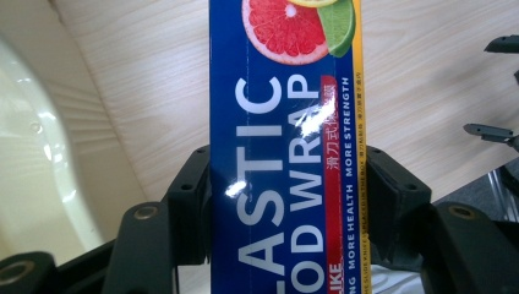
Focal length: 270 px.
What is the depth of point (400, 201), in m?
0.072
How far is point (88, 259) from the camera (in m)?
0.064
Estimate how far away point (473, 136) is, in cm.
38.5
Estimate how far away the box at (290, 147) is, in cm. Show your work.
Actual size ~ 5.1 cm
Opposite edges: (211, 147), (366, 147)
Apparent size = 366 - 211 = 155 px
Distance from the camera = focal length * actual size / apparent size = 270 * 5.1 / 155 = 8.9 cm
